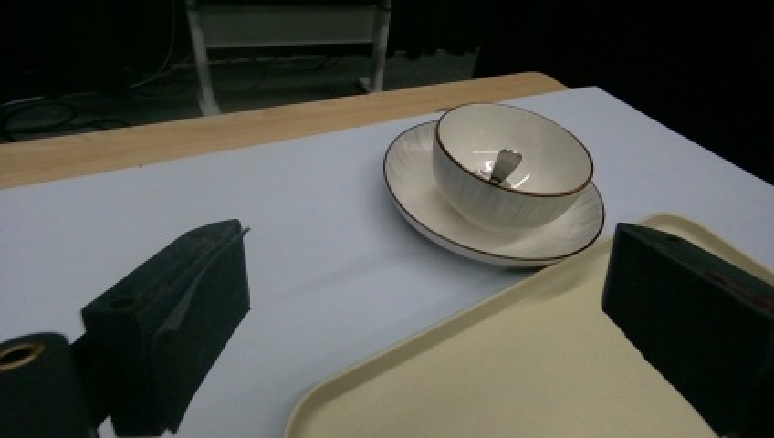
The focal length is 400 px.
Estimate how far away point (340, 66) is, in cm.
215.6
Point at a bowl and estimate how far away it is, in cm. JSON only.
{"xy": [479, 128], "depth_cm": 32.3}
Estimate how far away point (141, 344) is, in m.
0.06
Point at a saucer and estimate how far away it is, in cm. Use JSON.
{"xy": [431, 212], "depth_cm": 32.4}
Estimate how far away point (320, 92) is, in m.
1.91
